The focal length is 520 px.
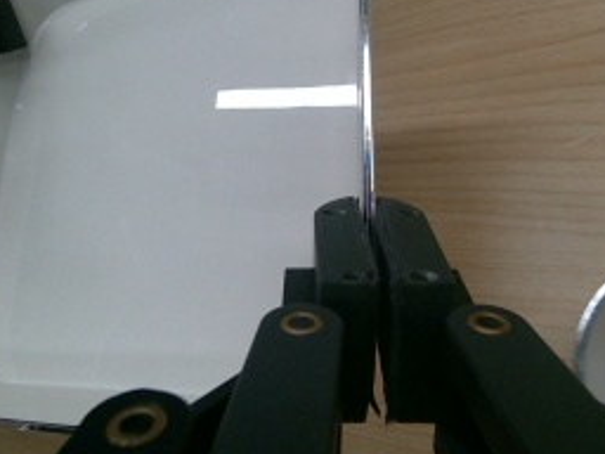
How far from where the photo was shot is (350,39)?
15.0 centimetres

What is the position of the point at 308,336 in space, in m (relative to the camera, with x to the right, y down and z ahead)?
(0.001, 0.014, 0.067)

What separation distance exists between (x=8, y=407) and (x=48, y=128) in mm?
99

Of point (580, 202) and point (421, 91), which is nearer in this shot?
point (580, 202)

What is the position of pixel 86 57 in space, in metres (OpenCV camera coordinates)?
(-0.082, -0.064, 0.195)

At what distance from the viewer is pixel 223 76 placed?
16.9 centimetres

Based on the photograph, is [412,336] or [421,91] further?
[421,91]

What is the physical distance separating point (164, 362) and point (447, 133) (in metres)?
0.13

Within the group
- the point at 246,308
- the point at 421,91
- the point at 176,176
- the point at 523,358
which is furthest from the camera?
the point at 421,91

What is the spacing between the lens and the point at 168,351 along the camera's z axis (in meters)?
0.15

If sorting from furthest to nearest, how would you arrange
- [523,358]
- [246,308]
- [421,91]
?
[421,91], [246,308], [523,358]

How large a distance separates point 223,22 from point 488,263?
12.0 cm

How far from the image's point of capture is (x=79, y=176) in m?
0.18

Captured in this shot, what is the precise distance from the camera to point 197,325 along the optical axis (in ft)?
0.48

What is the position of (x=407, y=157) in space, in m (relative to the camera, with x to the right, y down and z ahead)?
(0.040, -0.027, 0.195)

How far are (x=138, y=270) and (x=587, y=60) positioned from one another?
16.8 centimetres

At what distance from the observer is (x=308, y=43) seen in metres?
0.16

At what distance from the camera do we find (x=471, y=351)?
6.4cm

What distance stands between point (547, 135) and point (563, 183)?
19 mm

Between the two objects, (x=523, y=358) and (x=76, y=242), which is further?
(x=76, y=242)

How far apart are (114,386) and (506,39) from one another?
0.18 meters

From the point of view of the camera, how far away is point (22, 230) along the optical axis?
191 mm

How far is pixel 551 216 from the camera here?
0.16 metres
